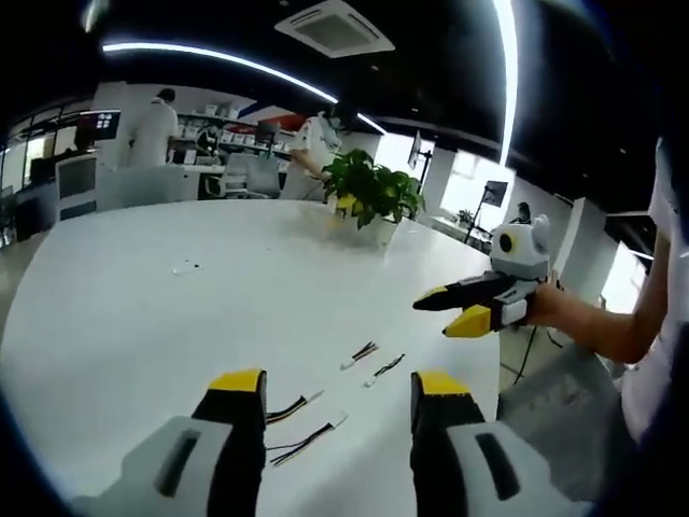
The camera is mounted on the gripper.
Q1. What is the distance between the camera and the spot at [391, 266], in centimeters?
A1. ~68.8 cm.

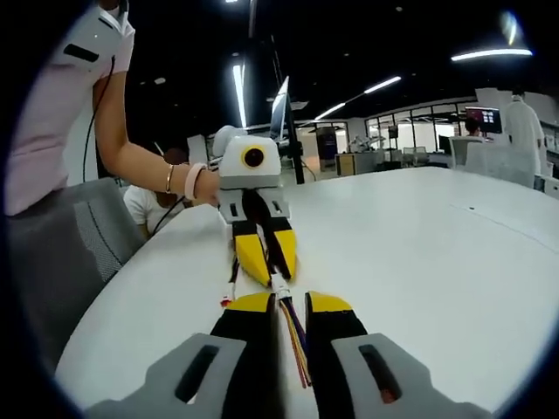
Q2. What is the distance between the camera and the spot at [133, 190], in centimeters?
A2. ~55.8 cm.

